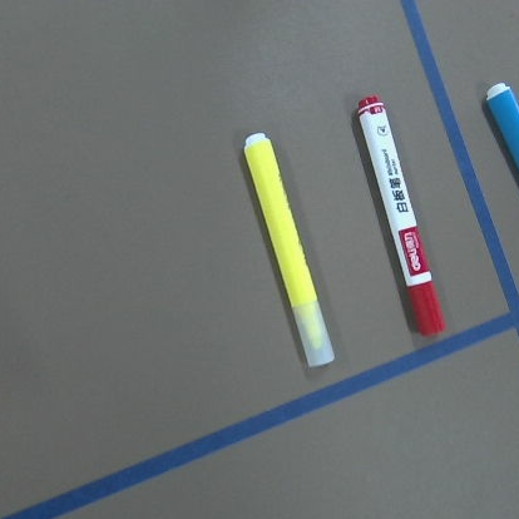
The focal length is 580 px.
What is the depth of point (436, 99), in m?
0.361
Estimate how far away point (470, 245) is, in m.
0.362
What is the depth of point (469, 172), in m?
0.364
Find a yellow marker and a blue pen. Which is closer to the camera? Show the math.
Yellow marker: pixel (260, 153), depth ≈ 31.6 cm
Blue pen: pixel (502, 100), depth ≈ 35.9 cm
Comparison: 31.6 < 35.9
Answer: yellow marker
